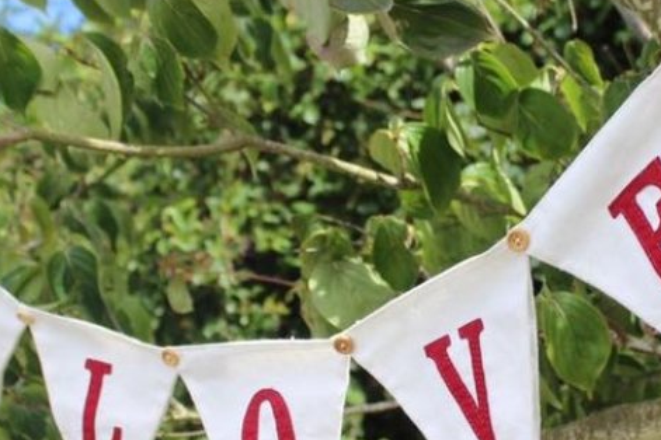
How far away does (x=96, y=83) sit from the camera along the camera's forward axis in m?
2.76

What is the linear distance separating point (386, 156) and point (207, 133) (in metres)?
0.95

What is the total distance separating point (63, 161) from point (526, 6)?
1018mm

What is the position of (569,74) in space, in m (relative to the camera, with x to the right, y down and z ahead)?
(0.26, -0.16, 1.70)

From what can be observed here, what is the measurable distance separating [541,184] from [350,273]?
286 millimetres

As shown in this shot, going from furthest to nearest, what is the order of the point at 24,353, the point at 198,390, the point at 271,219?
the point at 271,219
the point at 24,353
the point at 198,390

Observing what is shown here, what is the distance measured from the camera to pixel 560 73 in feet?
5.64

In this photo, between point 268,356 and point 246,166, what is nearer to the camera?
point 268,356

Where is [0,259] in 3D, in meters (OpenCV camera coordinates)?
(-0.43, 0.05, 2.13)

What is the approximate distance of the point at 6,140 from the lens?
66.2 inches

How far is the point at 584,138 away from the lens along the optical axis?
1.79 m

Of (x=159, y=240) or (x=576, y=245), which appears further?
(x=159, y=240)

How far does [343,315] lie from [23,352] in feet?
2.00

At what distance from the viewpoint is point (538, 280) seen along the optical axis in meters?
2.58

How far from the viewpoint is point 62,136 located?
1.69 meters

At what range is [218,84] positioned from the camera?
127 inches

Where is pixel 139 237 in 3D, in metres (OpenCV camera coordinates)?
(-0.37, 0.03, 3.11)

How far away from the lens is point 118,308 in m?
2.08

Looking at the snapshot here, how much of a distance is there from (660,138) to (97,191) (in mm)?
1479

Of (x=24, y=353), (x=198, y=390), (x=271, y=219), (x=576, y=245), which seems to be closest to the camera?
(x=576, y=245)

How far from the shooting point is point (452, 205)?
69.3 inches

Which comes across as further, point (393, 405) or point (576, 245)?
point (393, 405)

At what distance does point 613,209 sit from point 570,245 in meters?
0.05
